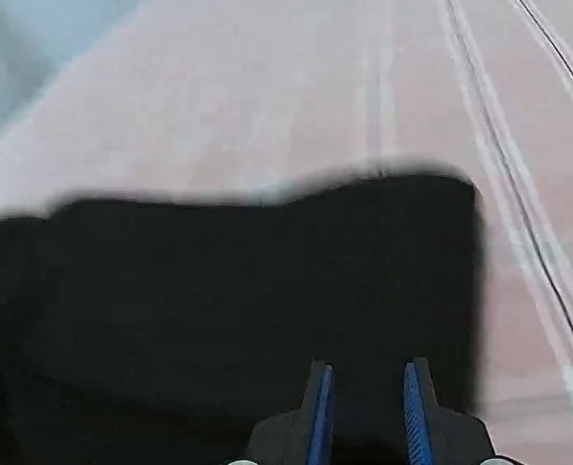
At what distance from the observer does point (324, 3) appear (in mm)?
651

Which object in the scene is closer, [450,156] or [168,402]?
[168,402]

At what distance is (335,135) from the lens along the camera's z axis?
0.365m

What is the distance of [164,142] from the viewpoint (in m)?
0.458

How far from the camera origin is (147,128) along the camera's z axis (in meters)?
0.499

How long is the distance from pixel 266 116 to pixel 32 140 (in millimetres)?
389

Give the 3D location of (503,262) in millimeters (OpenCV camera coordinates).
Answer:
(107, 14, 234)

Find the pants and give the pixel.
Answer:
[206, 309]

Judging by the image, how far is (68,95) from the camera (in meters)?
0.728

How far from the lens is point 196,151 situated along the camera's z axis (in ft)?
1.375

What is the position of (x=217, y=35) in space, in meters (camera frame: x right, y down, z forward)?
(-0.105, -0.278, 0.678)

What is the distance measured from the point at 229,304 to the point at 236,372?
0.040 m

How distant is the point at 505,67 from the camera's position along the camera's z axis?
0.378 metres

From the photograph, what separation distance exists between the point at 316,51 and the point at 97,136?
0.843ft

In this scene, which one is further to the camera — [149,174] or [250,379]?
[149,174]

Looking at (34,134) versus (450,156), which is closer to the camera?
(450,156)

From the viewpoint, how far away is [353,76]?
1.428ft

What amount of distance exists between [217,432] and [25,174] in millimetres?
472
